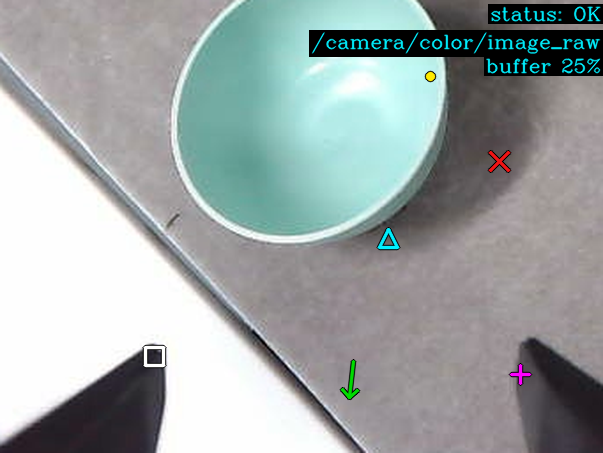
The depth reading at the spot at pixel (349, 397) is 33.8 cm.
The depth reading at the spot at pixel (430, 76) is 31.3 cm.
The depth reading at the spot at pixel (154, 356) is 12.1 cm.
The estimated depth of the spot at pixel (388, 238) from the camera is 34.9 cm.
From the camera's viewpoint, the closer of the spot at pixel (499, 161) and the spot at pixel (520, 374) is the spot at pixel (520, 374).
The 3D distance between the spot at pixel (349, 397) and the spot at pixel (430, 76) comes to 13.7 cm.
